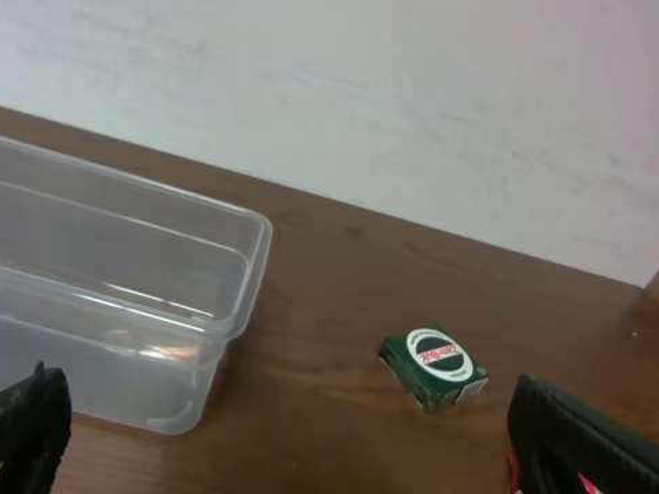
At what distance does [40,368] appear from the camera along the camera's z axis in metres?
0.22

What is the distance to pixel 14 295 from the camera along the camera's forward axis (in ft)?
0.64

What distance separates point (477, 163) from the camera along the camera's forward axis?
603 mm

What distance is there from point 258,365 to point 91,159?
350 mm

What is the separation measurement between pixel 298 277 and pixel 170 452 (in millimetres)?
219

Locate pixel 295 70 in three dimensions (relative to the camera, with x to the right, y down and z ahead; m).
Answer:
(-0.042, -0.215, 0.538)

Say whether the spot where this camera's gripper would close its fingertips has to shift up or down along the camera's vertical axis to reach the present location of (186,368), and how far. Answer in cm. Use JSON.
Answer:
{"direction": "down", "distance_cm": 2.8}

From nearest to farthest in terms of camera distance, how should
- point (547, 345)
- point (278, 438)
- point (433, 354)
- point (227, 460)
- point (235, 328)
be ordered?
point (235, 328) → point (227, 460) → point (278, 438) → point (433, 354) → point (547, 345)

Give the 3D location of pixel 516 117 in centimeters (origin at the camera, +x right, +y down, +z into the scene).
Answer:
(23.1, -16.1, 57.3)

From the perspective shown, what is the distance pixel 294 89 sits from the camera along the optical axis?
54.9 cm

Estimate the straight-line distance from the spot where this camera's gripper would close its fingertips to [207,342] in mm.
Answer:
126

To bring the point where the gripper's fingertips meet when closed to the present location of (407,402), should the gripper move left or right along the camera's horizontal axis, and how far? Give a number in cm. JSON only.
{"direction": "right", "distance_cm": 6.7}

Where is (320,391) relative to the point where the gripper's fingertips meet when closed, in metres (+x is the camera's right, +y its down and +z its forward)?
(0.002, 0.071, 0.231)

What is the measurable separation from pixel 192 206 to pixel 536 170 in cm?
48.2

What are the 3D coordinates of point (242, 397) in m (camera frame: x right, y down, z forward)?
(-0.060, 0.102, 0.298)

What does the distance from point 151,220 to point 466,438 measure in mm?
276

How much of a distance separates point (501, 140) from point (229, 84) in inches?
13.84

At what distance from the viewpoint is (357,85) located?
1.799 feet

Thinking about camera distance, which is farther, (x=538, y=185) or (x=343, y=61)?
(x=538, y=185)

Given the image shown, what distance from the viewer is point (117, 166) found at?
20.18 inches

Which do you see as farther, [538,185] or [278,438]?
[538,185]

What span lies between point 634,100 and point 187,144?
1.831ft

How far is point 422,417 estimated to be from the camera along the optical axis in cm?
33.7

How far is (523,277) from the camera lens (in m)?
0.61

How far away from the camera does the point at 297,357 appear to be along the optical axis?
34.7 cm

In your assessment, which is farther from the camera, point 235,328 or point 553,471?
point 235,328

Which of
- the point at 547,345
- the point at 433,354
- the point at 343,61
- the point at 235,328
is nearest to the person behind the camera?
the point at 235,328
